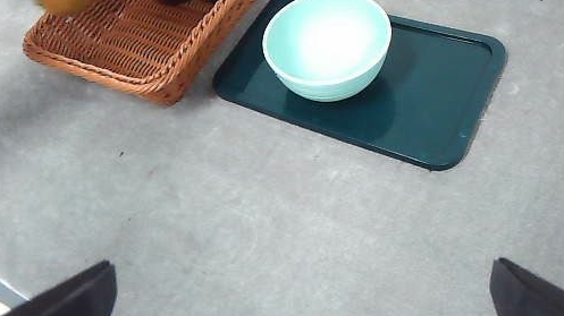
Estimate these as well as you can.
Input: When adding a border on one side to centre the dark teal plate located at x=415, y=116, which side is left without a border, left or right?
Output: Left.
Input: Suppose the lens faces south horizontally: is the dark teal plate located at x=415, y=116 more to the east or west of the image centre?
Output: West.
